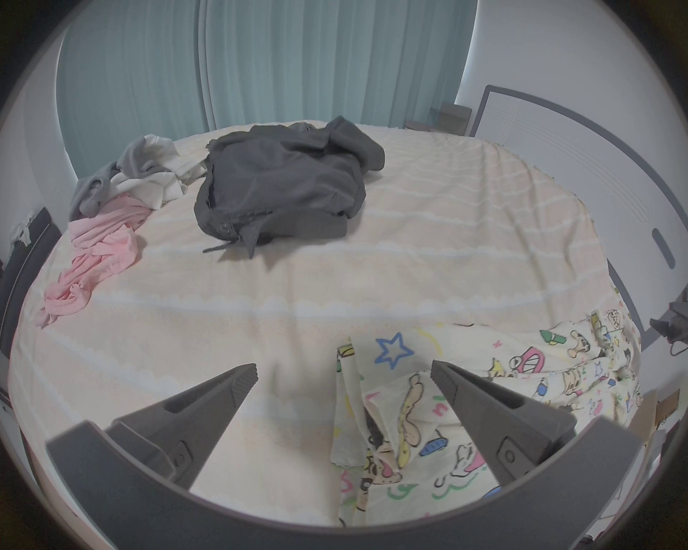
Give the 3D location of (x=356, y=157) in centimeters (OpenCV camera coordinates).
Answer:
(1.9, -17.7, 25.2)

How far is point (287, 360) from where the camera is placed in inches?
4.90

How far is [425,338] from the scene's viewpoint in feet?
0.403

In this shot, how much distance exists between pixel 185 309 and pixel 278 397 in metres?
0.119

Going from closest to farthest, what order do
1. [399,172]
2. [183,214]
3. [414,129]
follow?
[183,214]
[399,172]
[414,129]

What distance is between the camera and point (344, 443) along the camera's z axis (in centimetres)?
9.2

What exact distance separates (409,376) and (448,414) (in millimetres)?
42

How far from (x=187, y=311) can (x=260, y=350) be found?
0.084 meters

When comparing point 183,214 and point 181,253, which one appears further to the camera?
point 183,214

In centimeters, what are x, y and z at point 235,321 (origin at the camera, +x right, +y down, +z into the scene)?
(-8.9, 3.9, 13.8)

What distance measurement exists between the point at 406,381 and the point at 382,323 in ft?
0.178

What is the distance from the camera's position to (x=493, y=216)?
0.288 meters

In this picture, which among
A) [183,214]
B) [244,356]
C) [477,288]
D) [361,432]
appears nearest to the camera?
[361,432]

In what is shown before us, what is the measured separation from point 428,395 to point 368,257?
0.450 ft

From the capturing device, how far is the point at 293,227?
16.7 centimetres

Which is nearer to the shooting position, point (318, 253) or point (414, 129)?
point (318, 253)

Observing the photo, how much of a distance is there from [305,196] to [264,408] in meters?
0.170

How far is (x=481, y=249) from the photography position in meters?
0.222

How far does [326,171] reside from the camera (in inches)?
6.69

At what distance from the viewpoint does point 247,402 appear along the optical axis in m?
0.103

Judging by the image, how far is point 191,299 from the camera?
0.476 feet

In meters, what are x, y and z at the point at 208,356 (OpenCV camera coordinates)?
(-0.105, 0.064, 0.117)

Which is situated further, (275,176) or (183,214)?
(183,214)
